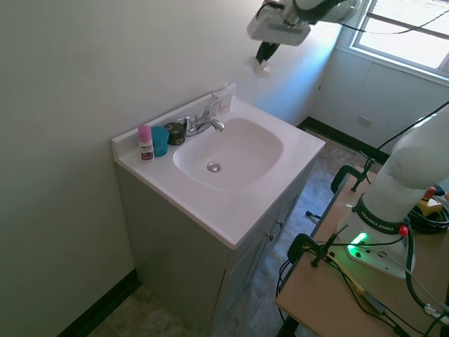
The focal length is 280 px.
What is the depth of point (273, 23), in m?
0.72
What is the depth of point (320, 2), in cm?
55.3
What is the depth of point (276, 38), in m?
0.77
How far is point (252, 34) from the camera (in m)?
0.72
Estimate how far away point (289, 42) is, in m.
0.80
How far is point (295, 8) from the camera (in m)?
0.60
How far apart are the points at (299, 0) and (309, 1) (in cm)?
2.5
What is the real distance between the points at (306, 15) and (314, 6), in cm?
2.7
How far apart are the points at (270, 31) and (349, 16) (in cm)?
19.2
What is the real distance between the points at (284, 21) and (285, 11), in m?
0.03
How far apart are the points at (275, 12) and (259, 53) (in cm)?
13.5
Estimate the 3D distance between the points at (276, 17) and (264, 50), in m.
0.11
